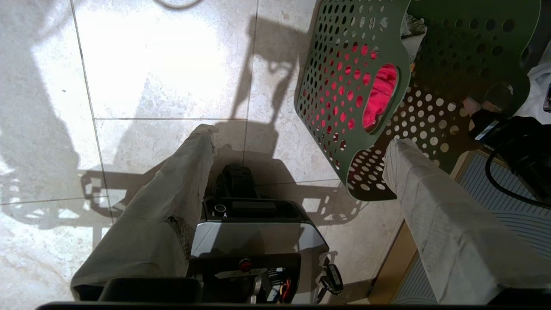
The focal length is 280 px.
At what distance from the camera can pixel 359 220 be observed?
1007mm

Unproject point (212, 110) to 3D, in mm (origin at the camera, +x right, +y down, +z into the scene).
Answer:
(-154, -118, 688)

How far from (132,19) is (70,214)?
19.62 inches

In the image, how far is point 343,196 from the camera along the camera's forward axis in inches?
38.20

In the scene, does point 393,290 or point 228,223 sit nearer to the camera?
point 228,223

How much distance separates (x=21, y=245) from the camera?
27.02 inches

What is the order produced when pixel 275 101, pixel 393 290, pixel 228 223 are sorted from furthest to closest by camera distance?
pixel 393 290, pixel 275 101, pixel 228 223

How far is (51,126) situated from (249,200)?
0.44 meters

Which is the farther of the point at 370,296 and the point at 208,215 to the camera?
the point at 370,296

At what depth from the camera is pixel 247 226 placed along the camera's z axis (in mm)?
543

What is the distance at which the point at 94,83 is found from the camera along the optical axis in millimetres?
575

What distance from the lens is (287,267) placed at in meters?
0.64

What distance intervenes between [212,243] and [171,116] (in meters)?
0.32

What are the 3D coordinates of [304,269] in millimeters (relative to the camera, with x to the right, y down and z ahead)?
(71, 261, 656)

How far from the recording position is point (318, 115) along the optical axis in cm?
61.3

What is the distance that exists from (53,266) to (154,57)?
62.1 centimetres

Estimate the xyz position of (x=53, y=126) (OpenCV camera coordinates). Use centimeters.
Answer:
(-46.3, -6.6, 58.4)

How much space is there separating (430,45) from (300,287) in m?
0.60

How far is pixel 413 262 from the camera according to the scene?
1.00 metres

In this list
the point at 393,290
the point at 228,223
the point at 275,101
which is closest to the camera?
the point at 228,223

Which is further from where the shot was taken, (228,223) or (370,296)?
(370,296)

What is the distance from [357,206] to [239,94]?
0.58 m

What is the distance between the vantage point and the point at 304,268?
654 mm
